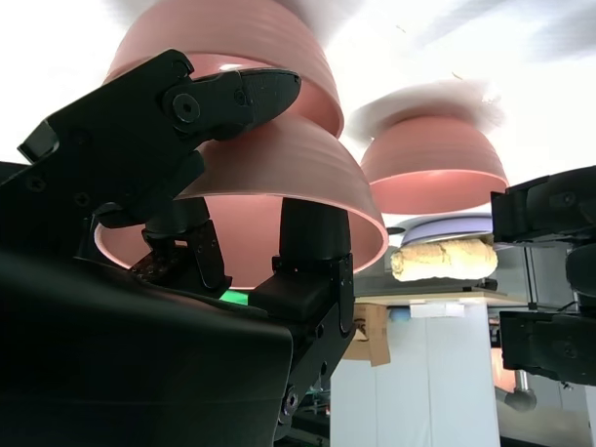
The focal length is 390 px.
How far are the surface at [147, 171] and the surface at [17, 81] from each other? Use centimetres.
about 24.3 cm
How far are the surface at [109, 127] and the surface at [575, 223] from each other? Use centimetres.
about 15.9 cm
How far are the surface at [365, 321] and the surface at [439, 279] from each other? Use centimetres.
about 41.9 cm
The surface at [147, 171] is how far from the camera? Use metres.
about 0.091 m
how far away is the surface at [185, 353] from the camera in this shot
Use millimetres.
about 76 mm
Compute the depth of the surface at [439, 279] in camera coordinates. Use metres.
about 1.794 m
